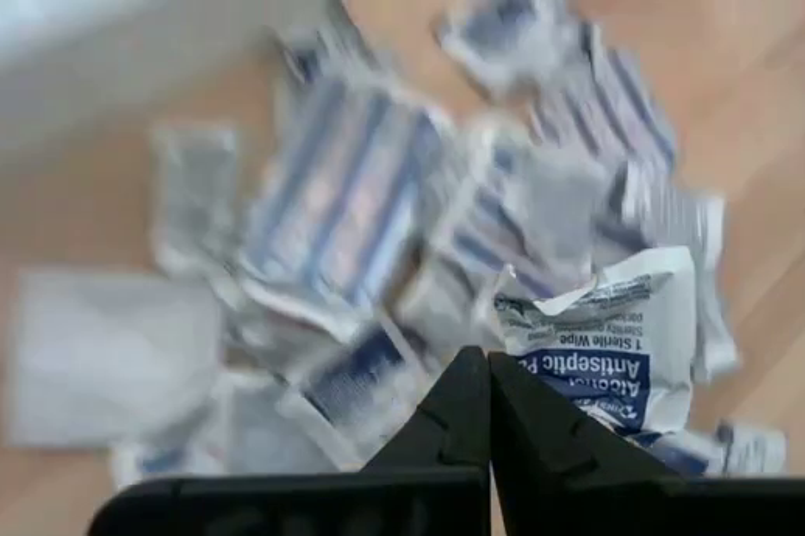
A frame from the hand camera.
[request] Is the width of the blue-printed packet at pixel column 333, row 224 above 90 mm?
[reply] No.
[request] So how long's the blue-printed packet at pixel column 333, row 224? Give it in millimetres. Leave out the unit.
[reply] 98
